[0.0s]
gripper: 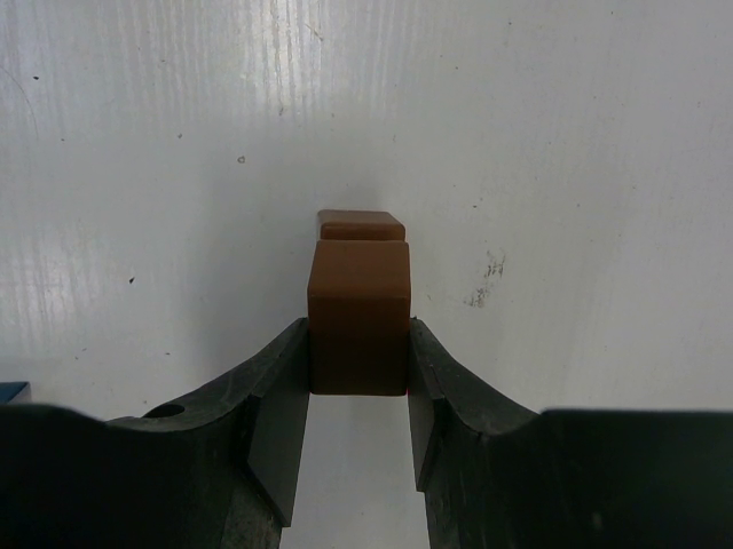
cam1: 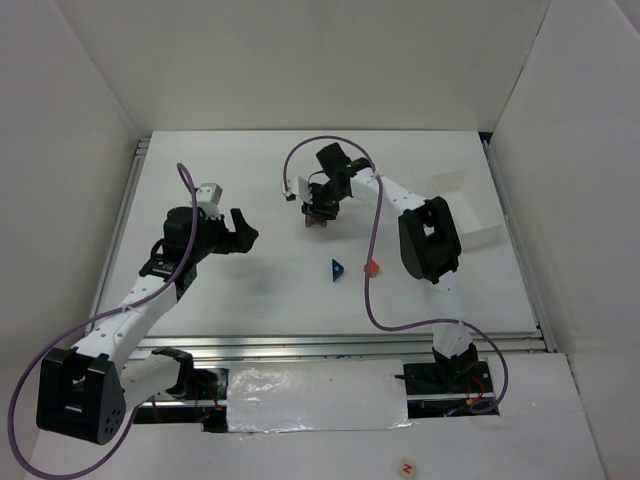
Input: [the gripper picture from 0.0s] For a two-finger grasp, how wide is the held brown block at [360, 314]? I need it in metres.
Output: 0.028 metres
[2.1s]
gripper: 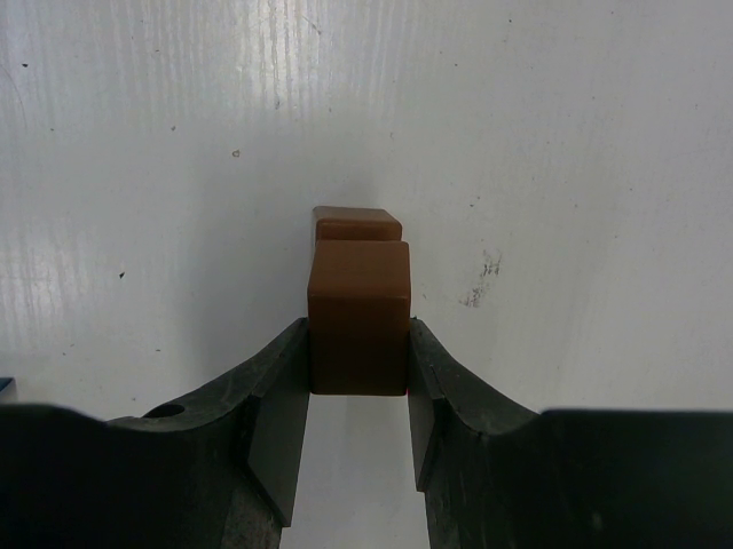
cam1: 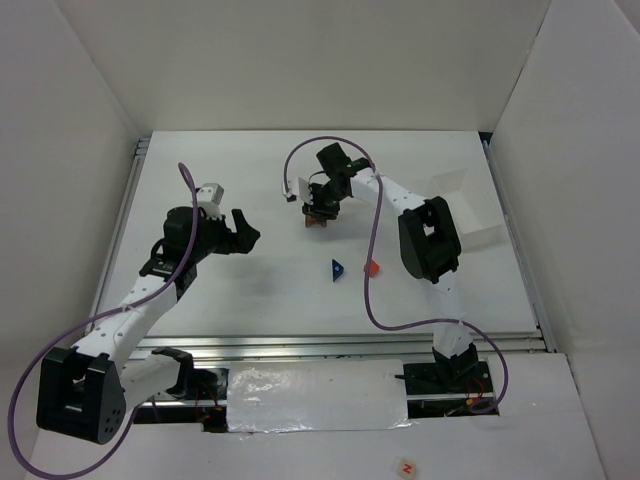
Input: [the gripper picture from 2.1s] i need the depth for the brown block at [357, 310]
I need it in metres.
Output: 0.126 metres
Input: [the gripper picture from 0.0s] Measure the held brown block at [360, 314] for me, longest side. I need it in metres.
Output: 0.047 metres
